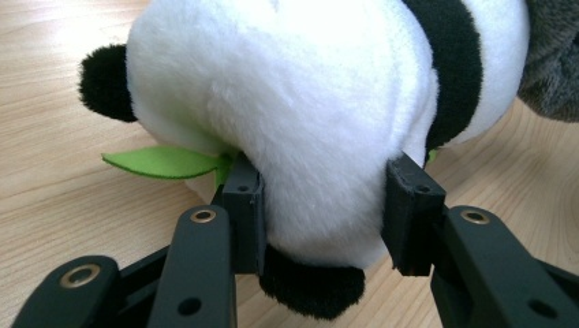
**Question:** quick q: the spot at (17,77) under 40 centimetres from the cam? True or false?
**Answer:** True.

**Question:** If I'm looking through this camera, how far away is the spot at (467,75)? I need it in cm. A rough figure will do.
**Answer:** Looks like 12 centimetres.

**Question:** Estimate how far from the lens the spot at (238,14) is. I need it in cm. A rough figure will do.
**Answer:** It's 9 centimetres away.

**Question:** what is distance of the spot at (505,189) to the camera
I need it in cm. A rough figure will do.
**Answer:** It's roughly 24 centimetres from the lens.

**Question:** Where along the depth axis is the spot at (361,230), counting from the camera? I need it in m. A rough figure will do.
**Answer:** I'd say 0.09 metres.

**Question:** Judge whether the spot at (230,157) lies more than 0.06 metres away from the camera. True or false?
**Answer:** True.

